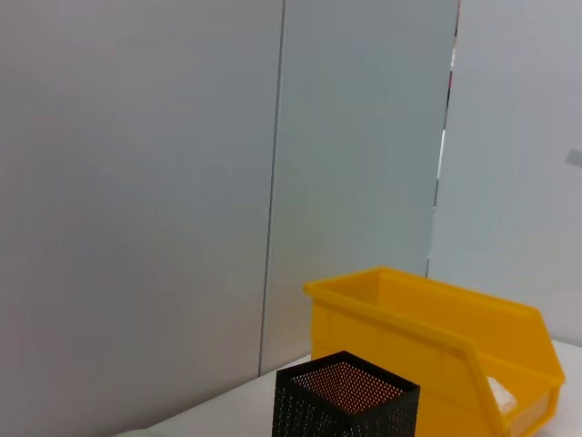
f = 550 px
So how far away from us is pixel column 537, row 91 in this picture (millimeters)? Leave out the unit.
807
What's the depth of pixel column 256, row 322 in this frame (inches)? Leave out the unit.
23.6
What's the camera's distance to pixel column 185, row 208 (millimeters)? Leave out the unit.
490
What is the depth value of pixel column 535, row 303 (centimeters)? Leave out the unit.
83.3
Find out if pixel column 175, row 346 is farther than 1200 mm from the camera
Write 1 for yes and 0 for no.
0
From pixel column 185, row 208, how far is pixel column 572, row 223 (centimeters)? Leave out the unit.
58.2
